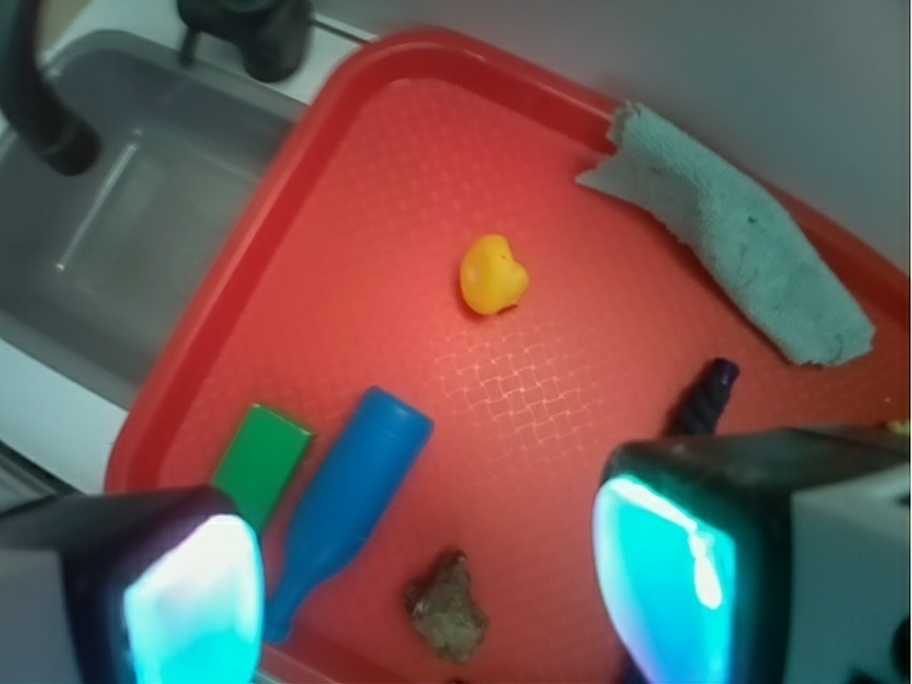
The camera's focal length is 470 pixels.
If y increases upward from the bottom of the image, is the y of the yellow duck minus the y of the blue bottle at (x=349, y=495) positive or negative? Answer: Positive.
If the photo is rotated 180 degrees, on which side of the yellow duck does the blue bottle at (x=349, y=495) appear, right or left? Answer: Right.
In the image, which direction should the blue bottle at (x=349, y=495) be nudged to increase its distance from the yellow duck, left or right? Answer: Left.
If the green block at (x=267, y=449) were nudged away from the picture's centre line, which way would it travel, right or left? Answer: Left.
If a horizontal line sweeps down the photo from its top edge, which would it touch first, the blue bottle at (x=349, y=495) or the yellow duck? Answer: The yellow duck.
